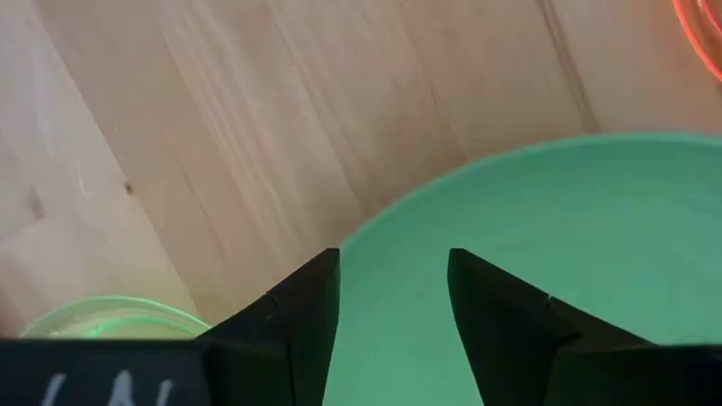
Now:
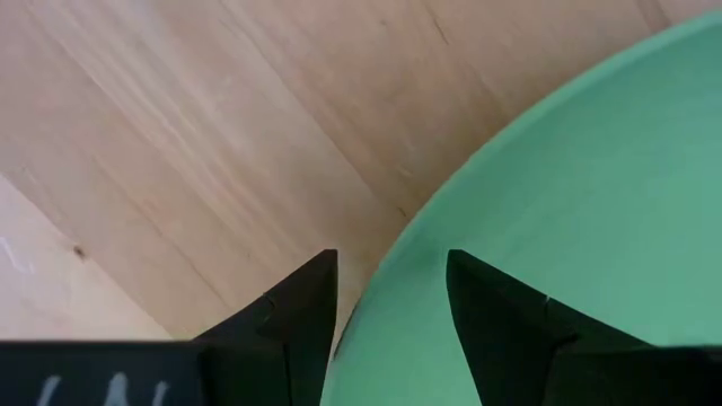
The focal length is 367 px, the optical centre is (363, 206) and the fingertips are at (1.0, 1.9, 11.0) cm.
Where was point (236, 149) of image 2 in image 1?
[267, 147]
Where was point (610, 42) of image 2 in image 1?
[551, 128]
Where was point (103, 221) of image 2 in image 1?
[153, 170]
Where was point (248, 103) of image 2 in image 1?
[285, 116]
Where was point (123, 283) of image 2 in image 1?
[153, 219]
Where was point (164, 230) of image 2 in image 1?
[196, 189]
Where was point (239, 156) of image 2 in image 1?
[268, 153]
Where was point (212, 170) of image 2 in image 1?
[246, 159]
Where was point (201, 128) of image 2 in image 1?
[247, 125]
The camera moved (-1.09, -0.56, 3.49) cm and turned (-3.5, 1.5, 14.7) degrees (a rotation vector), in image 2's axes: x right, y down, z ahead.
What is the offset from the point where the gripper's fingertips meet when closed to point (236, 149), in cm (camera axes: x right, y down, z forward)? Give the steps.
Match in image 1: (267, 147)
Lens distortion: small
With the camera's turn undone = (267, 147) rotated by (3.5, -1.5, -14.7) degrees = (241, 152)
Disparity in x = 241 - 236 = 5 px, too small to triangulate
Depth ~ 11.3 cm
Right of the camera = (x - centre x) * depth / focal length = (236 - 363) * 11.3 / 367 = -3.9 cm
Down from the camera = (y - centre y) * depth / focal length = (149 - 206) * 11.3 / 367 = -1.8 cm
From the fingertips = (right, down, depth) - fingertips = (-3.9, -1.8, 11.3) - (1.0, 1.9, 11.0) = (-4.9, -3.7, 0.3) cm
Would closing now pinch that exact spot? no
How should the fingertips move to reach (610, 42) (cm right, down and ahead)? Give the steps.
Match in image 1: (551, 128)
Lens distortion: small
With the camera's turn undone = (551, 128) rotated by (3.5, -1.5, -14.7) degrees = (514, 61)
Disparity in x = 514 - 610 = -96 px
Pixels from centre = 514 - 363 = 151 px
Depth = (focal length * move right - pixels from centre * move ahead) / disparity = (367 * (-1.09) - 151 * 3.49) / (-96) = (-400.03 - 526.99) / (-96) = -927.02 / (-96) = 9.7 cm
Right of the camera = (x - centre x) * depth / focal length = (610 - 363) * 9.7 / 367 = 6.5 cm
Down from the camera = (y - centre y) * depth / focal length = (42 - 206) * 9.7 / 367 = -4.3 cm
From the fingertips = (right, down, depth) - fingertips = (6.5, -4.3, 9.7) - (1.0, 1.9, 11.0) = (5.5, -6.2, -1.3) cm
Would closing now pinch that exact spot? no
